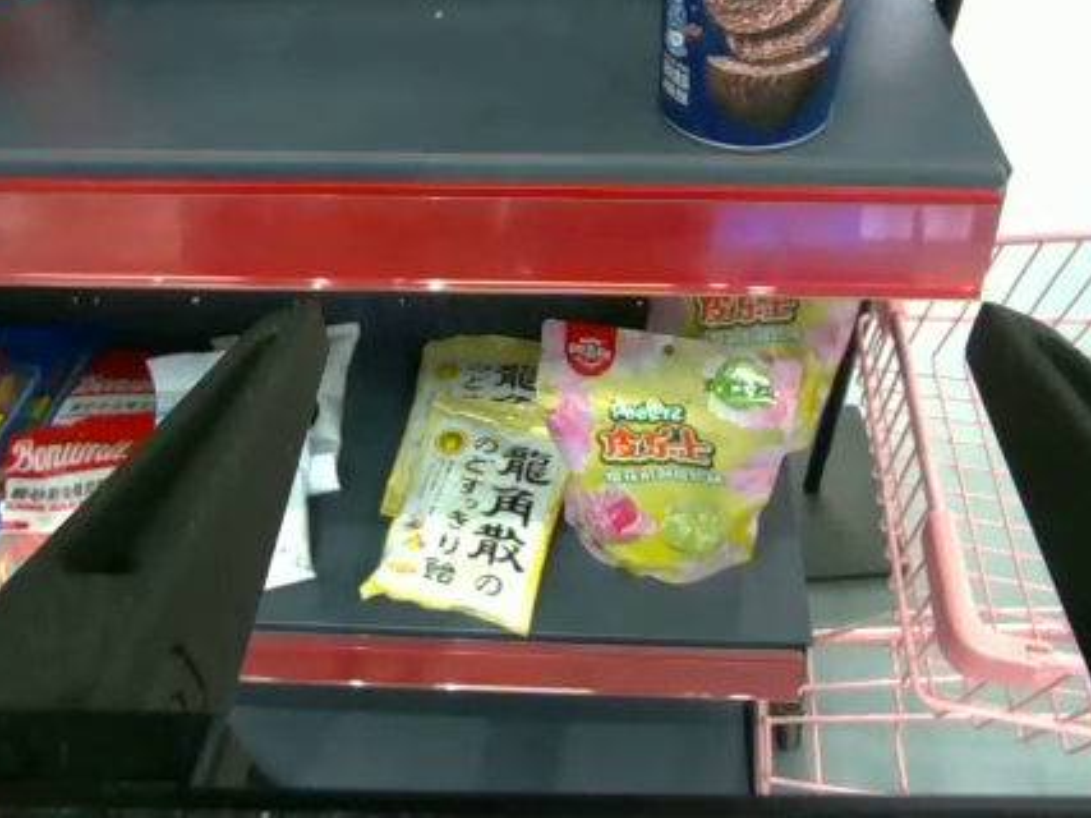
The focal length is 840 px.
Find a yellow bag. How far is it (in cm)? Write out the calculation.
Position in the image: (466, 548)
Edges: (445, 609), (498, 401)
Size in pixels = √((498 - 445)² + (609 - 401)²) = 215 px
Actual size ≈ 17.7 cm
Depth = focal length · actual size / size in pixels = 840 · 17.7 / 215 = 69.2 cm
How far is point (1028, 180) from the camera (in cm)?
189.8
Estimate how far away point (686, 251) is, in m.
0.302
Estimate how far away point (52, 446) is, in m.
0.690
